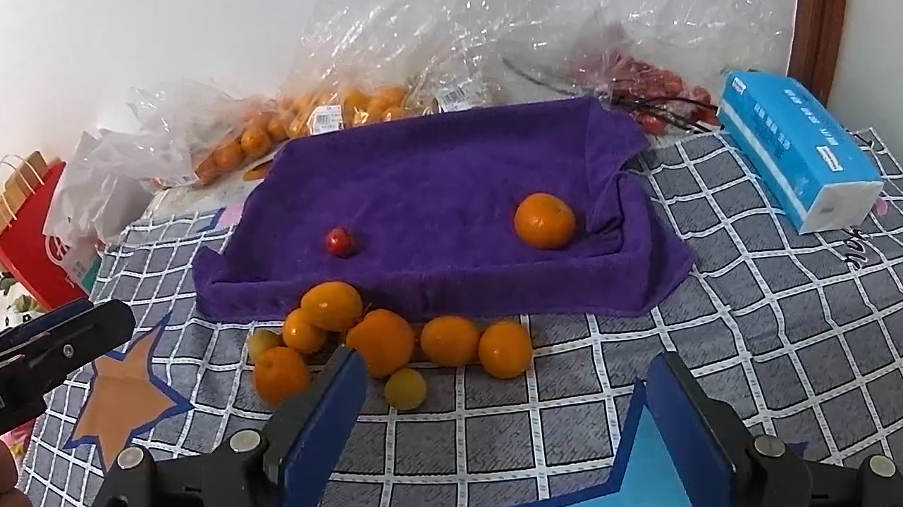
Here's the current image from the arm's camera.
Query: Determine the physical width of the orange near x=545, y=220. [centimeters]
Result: About 4.4 cm
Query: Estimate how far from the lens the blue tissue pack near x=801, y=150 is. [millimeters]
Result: About 268 mm
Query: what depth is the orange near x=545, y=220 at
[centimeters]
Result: About 29.7 cm
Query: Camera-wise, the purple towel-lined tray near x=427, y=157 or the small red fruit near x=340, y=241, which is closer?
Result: The small red fruit
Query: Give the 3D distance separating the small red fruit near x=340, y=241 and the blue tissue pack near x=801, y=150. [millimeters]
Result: About 363 mm
